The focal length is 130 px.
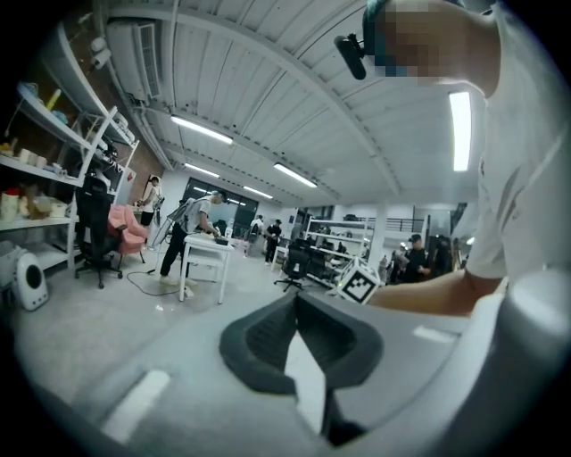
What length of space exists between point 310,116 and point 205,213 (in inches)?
86.42

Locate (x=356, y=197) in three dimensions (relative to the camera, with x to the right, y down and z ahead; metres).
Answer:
(2.103, -0.957, 3.984)

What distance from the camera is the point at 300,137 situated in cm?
232.8

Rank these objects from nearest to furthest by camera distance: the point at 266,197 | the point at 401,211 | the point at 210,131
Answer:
the point at 210,131 → the point at 266,197 → the point at 401,211

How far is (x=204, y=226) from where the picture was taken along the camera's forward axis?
173.6 centimetres

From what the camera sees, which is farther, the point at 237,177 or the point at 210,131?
the point at 237,177

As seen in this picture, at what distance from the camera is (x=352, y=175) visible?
3.15 metres

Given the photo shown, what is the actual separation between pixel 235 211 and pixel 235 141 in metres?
3.47

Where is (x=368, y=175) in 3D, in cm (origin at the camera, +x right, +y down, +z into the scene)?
(191.2, -129.1, 292.8)

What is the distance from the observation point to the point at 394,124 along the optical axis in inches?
53.82

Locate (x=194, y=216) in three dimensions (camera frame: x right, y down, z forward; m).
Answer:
(-1.368, -0.160, 1.671)

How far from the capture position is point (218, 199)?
6.581ft

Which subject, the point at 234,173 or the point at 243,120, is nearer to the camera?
the point at 243,120

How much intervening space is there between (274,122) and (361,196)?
10.557 ft

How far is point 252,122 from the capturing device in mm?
2148

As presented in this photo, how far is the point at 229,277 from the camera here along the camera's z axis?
8.818 feet

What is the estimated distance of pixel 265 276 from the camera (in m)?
3.40

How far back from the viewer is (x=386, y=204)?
3245mm

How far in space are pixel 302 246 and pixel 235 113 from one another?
293.4 cm

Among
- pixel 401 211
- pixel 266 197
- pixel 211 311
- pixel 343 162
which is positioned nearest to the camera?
pixel 211 311

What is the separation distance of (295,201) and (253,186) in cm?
173.9

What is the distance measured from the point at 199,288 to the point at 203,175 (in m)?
4.72

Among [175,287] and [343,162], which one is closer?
[175,287]
